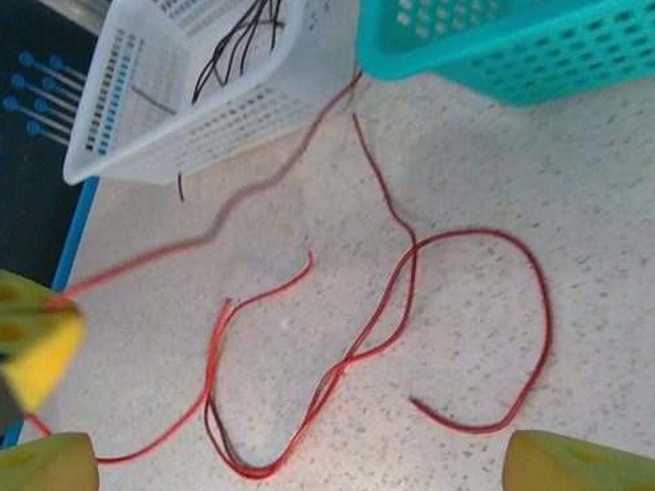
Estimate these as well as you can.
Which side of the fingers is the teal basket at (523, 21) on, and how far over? 9.0 centimeters right or so.
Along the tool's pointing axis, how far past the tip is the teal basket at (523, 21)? I'd say 15.9 centimeters.
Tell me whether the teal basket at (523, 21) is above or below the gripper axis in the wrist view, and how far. Target offset 6.9 centimeters up.
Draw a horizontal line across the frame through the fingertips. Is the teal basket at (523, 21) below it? No.
